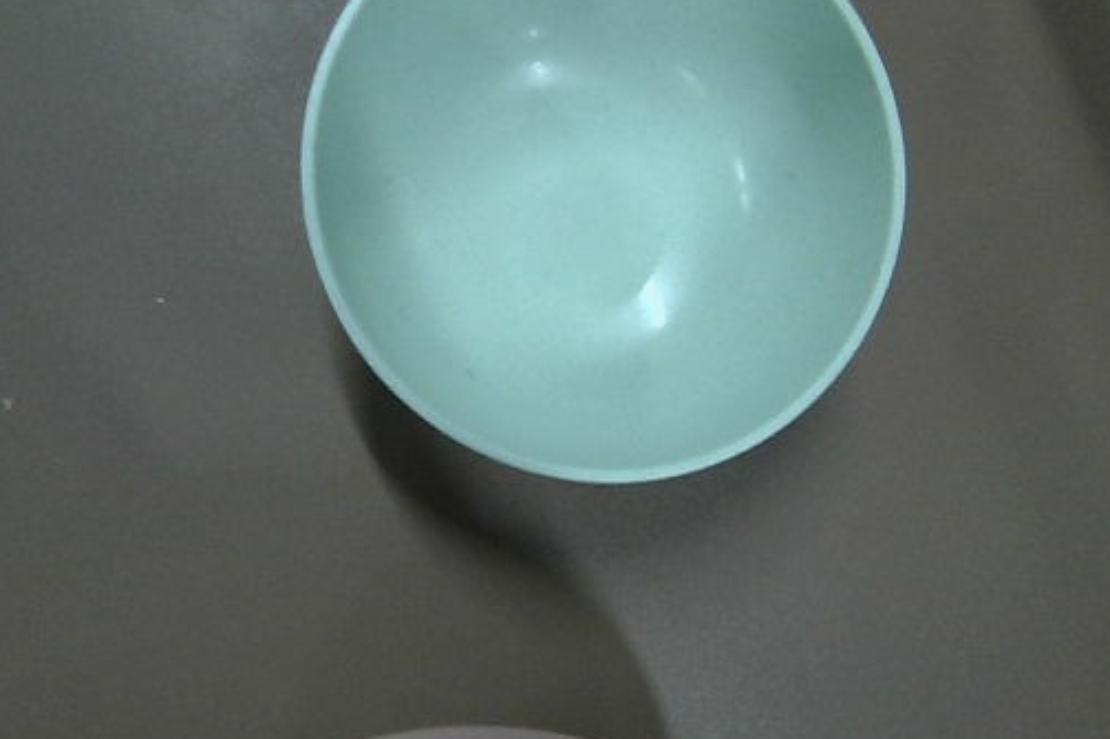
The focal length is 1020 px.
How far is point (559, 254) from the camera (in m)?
0.273
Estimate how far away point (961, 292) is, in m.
0.293
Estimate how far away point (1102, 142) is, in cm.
29.8
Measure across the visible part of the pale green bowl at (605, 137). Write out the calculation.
True span ≈ 13.4 cm
Edges: (303, 181), (903, 181)
Apparent span = 903 - 303 = 600 px
